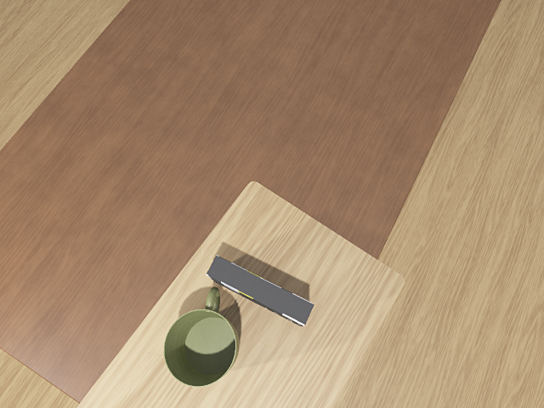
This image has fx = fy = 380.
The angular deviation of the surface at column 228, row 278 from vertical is 90°.
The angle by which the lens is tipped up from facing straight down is 19°.
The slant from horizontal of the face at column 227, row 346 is 0°.
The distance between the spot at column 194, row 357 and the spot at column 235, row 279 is 14 cm.
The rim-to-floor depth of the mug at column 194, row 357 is 9 cm.
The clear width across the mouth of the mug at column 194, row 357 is 9 cm.
